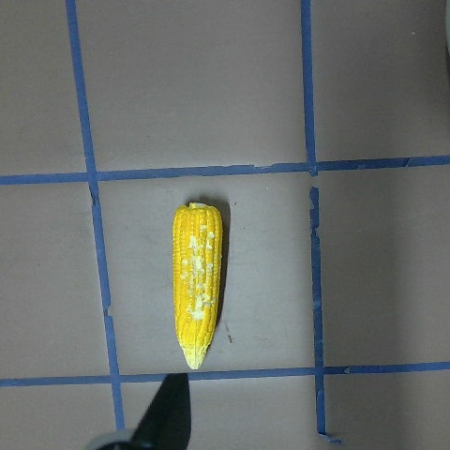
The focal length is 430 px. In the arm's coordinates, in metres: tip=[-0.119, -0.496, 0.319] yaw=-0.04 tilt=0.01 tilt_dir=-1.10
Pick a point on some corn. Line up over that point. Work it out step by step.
Corn: pixel (198, 220)
Where the gripper would land: (295, 241)
Gap right in the image ≈ -0.099 m
Gap up in the image ≈ 0.029 m
Image right, in the arm's axes = (cos(yaw), sin(yaw)) = (cos(-0.04), sin(-0.04)) = (0.999, -0.040)
Image up, in the arm's axes = (-sin(yaw), cos(yaw)) = (0.040, 0.999)
Move = gap right * image right + gap up * image up = -0.099 * (0.999, -0.040) + 0.029 * (0.040, 0.999) = (-0.098, 0.033) m
Target = tip + move = (-0.119, -0.496) + (-0.098, 0.033) = (-0.217, -0.463) m
Length of the move = sqrt((-0.098)^2 + 0.033^2) = 0.103 m
Lined up already (within 0.02 m)? 0.103 >= 0.02, so no
